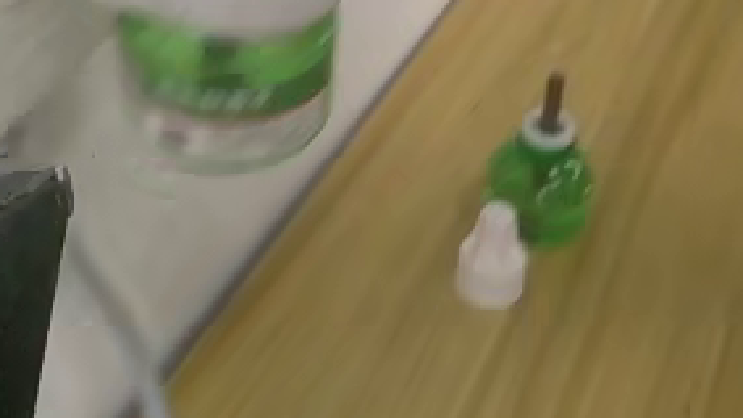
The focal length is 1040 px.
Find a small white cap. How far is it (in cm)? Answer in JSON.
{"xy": [492, 253], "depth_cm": 37.1}
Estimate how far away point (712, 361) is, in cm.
37.0
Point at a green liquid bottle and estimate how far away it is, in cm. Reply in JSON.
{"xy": [539, 174], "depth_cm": 39.4}
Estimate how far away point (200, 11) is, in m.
0.176
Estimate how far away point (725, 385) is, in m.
0.362
